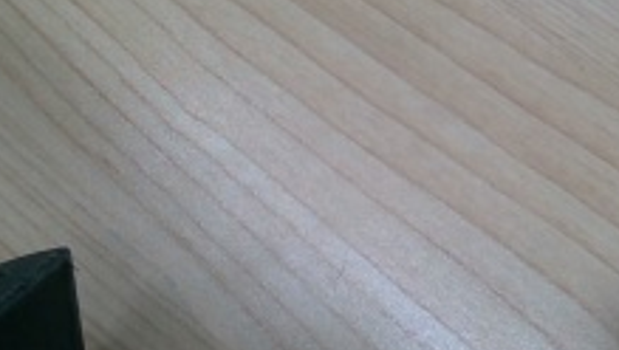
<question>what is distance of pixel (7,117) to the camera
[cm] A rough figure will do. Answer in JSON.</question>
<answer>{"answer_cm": 12}</answer>
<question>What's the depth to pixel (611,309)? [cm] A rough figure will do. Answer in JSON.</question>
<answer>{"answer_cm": 10}</answer>
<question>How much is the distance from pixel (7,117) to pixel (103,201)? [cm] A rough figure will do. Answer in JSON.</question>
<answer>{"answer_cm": 3}</answer>
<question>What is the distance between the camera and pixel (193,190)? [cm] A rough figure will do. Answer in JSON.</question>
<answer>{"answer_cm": 11}</answer>
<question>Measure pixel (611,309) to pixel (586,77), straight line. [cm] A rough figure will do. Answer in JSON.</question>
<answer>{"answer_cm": 5}</answer>
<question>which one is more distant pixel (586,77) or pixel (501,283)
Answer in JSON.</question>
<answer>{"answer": "pixel (586,77)"}</answer>
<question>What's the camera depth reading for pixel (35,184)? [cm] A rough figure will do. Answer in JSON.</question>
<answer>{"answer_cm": 12}</answer>
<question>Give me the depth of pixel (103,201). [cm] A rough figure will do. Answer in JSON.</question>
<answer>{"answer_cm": 11}</answer>
